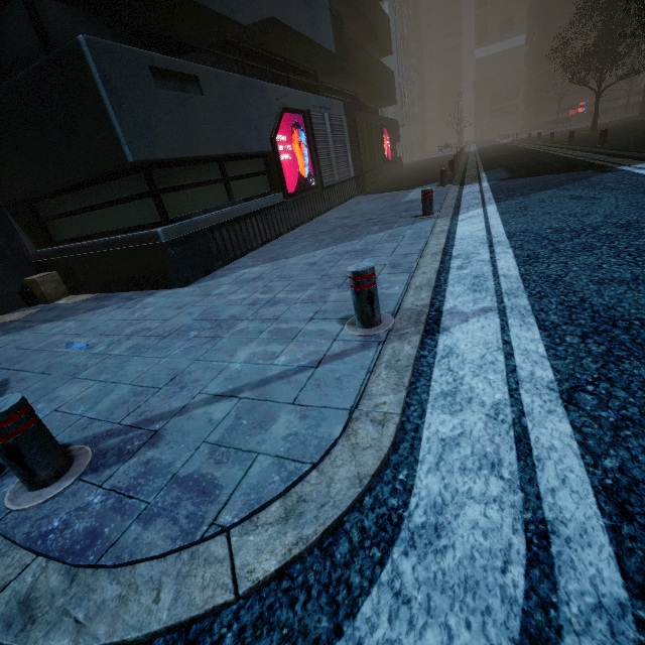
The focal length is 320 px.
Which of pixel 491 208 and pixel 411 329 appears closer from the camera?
pixel 411 329

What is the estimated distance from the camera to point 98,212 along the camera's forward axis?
6273 mm

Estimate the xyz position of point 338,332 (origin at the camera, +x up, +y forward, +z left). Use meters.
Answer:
(-0.09, 2.96, -0.14)

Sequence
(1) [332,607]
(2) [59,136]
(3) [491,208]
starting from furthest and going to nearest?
(3) [491,208] → (2) [59,136] → (1) [332,607]

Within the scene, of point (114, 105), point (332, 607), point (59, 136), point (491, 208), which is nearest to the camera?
point (332, 607)

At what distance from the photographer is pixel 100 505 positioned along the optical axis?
1719mm

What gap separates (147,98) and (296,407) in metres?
5.58

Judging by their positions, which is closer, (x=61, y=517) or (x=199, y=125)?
(x=61, y=517)

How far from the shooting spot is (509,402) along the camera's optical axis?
1.86 metres

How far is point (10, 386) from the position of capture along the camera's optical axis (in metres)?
3.32

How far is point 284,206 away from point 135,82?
4177mm

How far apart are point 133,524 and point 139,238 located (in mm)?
5091

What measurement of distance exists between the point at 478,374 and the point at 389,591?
4.55 feet

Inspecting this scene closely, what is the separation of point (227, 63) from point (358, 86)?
1202cm

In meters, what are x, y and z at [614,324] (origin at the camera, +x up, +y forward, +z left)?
(-0.01, 2.33, -2.10)

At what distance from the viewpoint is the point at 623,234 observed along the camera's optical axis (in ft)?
12.7

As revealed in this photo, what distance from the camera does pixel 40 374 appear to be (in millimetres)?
3449

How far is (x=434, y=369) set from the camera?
91.3 inches

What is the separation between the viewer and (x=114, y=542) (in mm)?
1507

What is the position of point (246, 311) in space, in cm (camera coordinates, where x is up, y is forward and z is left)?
(13, 391, 92)

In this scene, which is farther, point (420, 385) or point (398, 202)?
point (398, 202)

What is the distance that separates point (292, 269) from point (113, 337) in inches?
105

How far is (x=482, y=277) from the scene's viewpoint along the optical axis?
354 centimetres
